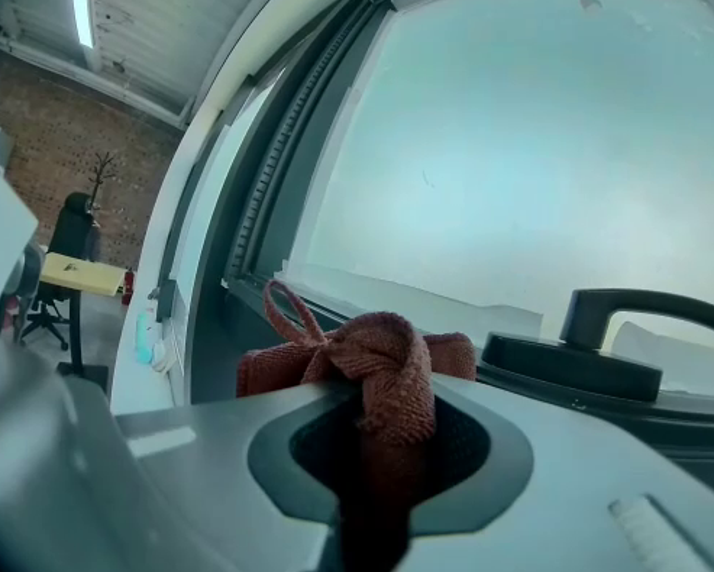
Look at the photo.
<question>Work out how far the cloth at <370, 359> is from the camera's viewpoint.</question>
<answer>Roughly 0.082 meters from the viewpoint.</answer>
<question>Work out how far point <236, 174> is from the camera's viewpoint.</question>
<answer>Roughly 0.315 meters from the viewpoint.</answer>
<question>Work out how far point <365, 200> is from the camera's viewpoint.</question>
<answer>Roughly 0.270 meters from the viewpoint.</answer>
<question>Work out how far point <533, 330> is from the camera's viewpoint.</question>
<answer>Roughly 0.128 meters from the viewpoint.</answer>
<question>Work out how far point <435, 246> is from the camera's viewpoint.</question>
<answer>Roughly 0.196 meters from the viewpoint.</answer>
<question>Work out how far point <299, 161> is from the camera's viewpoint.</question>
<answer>Roughly 0.333 meters from the viewpoint.</answer>
